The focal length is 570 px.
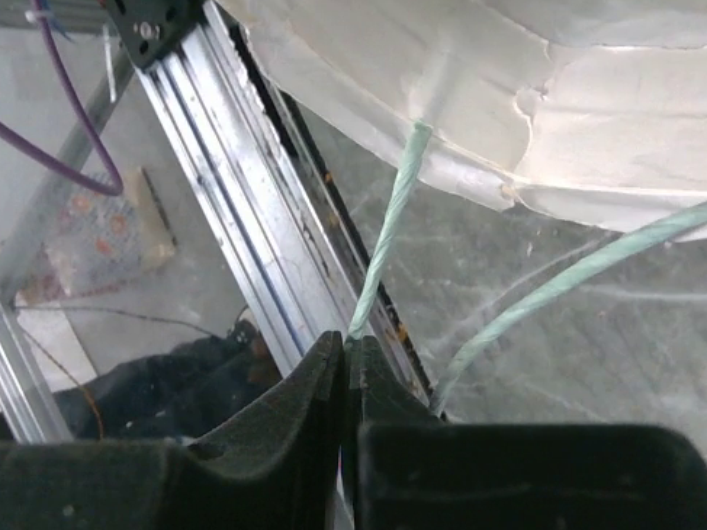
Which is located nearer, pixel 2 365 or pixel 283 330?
pixel 283 330

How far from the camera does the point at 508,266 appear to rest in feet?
0.942

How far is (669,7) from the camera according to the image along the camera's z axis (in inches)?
7.85

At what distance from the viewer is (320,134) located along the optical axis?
33.3cm

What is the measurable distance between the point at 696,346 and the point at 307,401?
0.220m

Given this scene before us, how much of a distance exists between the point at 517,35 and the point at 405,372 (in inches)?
7.92

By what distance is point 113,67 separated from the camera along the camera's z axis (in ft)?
1.405

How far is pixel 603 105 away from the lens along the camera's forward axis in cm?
20.7

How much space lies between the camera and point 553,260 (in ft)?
0.897

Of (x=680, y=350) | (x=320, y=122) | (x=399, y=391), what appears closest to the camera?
(x=399, y=391)

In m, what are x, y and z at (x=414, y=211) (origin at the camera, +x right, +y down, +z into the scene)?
(0.033, -0.029, 0.310)

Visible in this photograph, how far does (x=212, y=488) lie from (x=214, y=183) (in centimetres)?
36.4

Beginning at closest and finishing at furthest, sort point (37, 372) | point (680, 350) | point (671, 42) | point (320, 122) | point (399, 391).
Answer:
point (399, 391), point (671, 42), point (680, 350), point (320, 122), point (37, 372)

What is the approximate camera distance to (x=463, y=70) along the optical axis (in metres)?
0.211

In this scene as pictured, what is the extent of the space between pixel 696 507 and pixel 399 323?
0.307 m

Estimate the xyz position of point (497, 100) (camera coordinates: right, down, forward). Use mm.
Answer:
(53, -61, 210)

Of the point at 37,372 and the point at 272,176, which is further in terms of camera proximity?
the point at 37,372

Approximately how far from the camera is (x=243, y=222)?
1.264 ft

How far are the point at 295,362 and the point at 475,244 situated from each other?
15.8 centimetres

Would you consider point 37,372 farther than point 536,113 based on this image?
Yes

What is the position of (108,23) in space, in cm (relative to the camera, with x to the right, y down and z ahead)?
(-17.7, -17.4, 41.8)

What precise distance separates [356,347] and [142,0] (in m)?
0.342

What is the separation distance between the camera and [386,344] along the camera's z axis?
0.346 m
